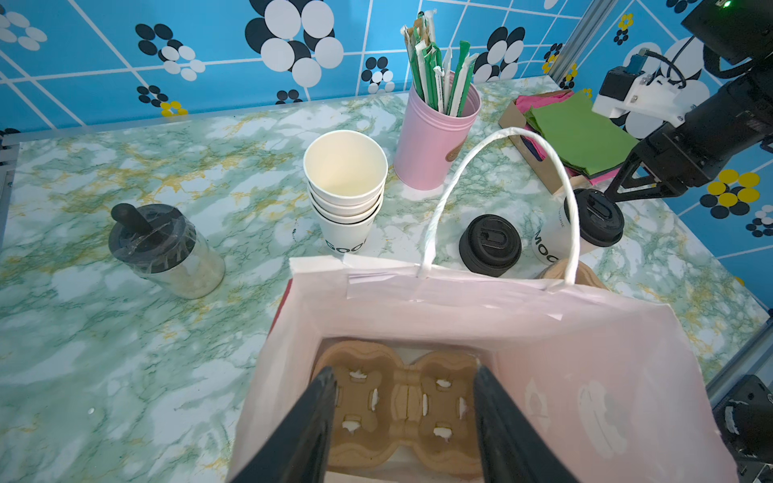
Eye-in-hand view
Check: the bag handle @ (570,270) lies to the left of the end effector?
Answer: no
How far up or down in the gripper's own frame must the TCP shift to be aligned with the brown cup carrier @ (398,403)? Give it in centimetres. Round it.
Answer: down by 21
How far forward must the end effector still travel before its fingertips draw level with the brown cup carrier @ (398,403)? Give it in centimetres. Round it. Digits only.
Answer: 12
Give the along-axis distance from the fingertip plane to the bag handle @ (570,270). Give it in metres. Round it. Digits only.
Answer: 0.05
